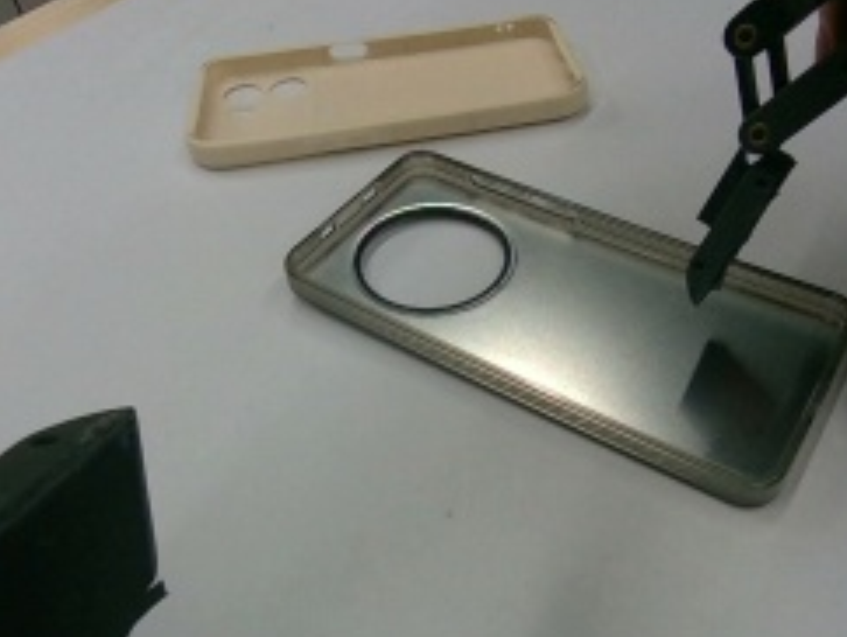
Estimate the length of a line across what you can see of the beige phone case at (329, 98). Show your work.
True size ~ 17.1 cm
Edges: (193, 117), (578, 65)
Apparent size = sqrt((578 - 193)**2 + (117 - 65)**2) = 388 px
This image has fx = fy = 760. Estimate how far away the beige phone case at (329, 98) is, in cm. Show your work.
Distance from the camera = focal length * true size / apparent size = 760 * 17.1 / 388 = 33.5 cm
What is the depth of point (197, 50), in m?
0.390
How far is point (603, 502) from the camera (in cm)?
19.9
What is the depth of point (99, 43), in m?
0.405
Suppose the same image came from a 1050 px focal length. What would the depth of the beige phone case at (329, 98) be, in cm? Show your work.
Distance from the camera = focal length * true size / apparent size = 1050 * 17.1 / 388 = 46.3 cm
